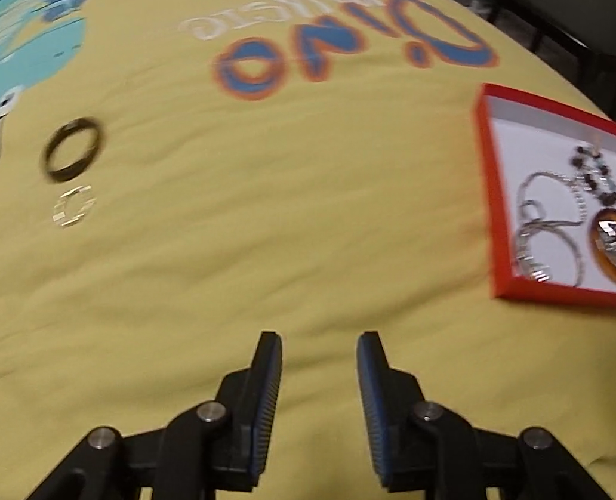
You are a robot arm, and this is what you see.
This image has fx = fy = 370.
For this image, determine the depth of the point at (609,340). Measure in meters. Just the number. 0.207
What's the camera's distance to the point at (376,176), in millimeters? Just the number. 282
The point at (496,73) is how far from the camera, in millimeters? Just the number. 359
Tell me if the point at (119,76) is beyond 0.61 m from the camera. No
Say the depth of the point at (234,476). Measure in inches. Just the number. 2.6
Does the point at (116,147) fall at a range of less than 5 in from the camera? No
